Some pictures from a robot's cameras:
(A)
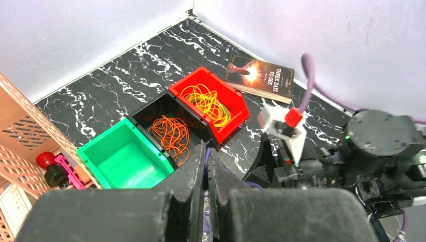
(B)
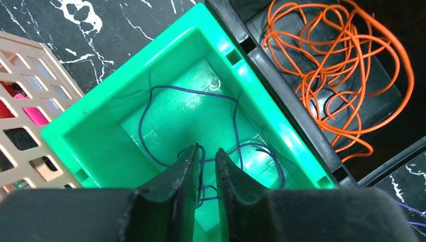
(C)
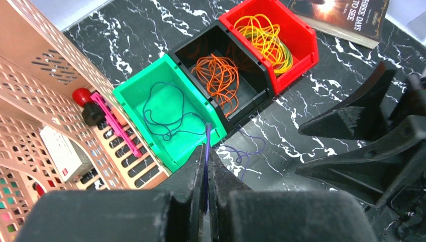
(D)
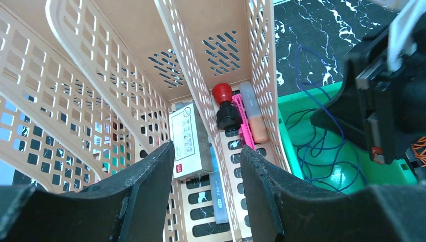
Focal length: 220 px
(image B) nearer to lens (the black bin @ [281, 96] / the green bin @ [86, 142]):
the black bin
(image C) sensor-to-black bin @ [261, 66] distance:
0.385 m
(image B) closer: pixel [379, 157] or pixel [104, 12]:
pixel [379, 157]
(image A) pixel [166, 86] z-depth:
0.646 m
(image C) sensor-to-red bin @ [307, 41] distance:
0.419 m
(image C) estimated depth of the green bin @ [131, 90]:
0.401 m
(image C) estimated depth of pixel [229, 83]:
0.454 m
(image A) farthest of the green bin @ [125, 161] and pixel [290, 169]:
the green bin @ [125, 161]
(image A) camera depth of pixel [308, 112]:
0.623 m
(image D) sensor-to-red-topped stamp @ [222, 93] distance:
0.374 m
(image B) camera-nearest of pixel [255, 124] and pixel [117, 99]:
pixel [117, 99]
